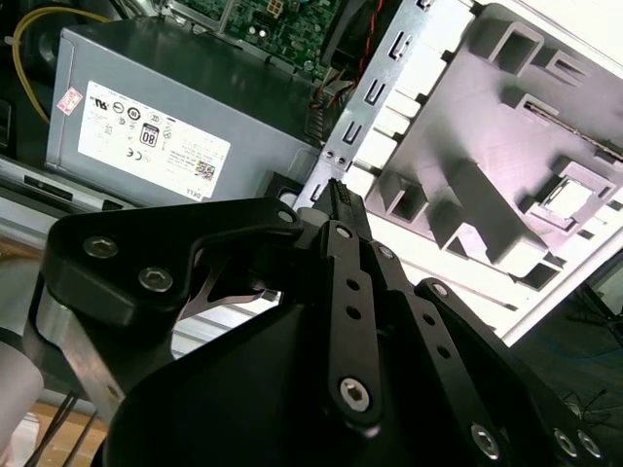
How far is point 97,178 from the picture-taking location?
0.735ft

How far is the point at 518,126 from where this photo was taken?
0.351 metres

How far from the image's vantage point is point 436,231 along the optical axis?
1.310ft

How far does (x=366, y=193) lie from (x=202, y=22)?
0.699 feet

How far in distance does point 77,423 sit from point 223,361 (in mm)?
569

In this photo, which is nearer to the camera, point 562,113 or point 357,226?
point 357,226

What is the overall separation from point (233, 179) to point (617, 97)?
1.127 ft

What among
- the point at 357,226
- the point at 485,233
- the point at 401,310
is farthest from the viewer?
the point at 485,233

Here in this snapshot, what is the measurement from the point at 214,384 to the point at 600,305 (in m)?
1.484

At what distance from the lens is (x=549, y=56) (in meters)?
0.302

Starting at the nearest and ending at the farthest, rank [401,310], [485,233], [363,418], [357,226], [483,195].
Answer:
[363,418], [401,310], [357,226], [485,233], [483,195]

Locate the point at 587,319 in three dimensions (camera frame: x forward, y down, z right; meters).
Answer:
(1.590, 0.373, 1.156)

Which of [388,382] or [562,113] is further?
[562,113]

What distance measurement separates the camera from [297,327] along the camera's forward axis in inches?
3.32

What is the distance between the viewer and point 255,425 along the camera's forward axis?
60 millimetres

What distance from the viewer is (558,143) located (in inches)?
14.08

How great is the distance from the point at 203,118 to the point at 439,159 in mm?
246

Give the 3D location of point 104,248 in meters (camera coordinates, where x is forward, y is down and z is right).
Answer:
(0.078, 0.004, -0.042)

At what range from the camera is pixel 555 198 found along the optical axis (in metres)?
0.372

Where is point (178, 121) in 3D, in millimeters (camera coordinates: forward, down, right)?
(206, -58, -70)

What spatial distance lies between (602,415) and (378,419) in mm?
2605

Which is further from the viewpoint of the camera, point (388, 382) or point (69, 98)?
point (69, 98)

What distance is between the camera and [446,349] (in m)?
0.088
